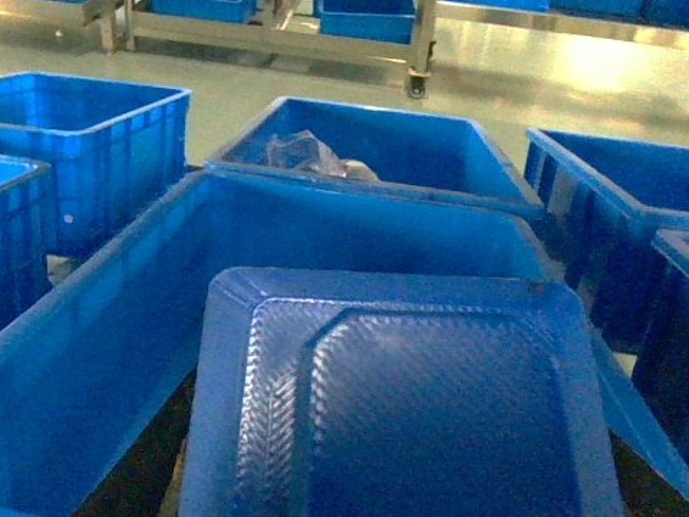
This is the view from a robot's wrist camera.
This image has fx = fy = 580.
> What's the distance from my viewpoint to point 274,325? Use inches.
2.5in
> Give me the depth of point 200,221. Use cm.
55.6cm
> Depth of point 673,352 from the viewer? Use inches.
20.5in
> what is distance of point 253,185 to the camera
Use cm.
57.2cm
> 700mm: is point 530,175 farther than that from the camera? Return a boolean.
true
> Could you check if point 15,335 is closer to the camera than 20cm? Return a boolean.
false
